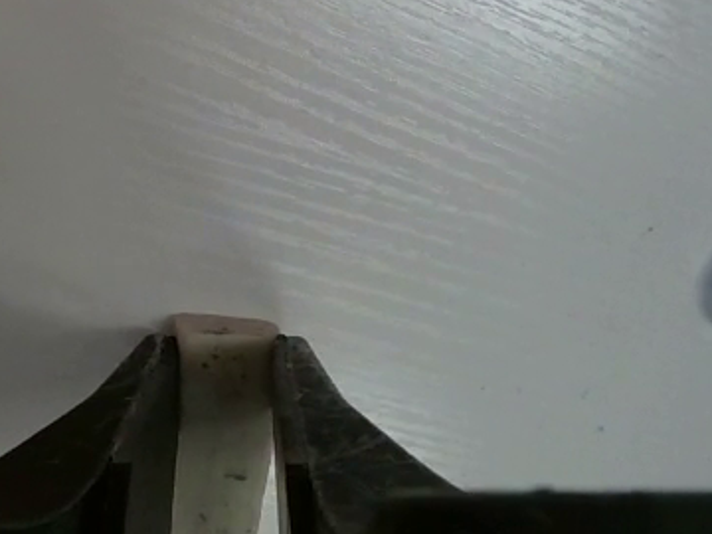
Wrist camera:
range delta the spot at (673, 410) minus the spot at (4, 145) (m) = 0.064
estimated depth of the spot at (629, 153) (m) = 0.166
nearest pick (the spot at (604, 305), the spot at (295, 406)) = spot at (295, 406)
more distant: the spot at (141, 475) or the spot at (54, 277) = spot at (54, 277)
